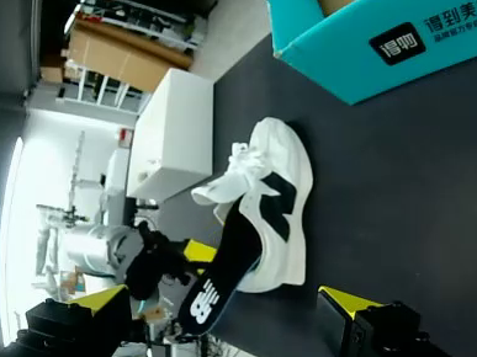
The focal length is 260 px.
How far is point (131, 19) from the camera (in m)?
2.64
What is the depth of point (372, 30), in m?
0.19
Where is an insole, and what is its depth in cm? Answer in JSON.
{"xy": [238, 254], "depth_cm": 34.8}
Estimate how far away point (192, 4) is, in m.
3.44
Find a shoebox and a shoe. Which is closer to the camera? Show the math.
Shoebox: pixel (344, 16), depth ≈ 18.5 cm
Shoe: pixel (268, 174), depth ≈ 39.0 cm
Comparison: 18.5 < 39.0
Answer: shoebox
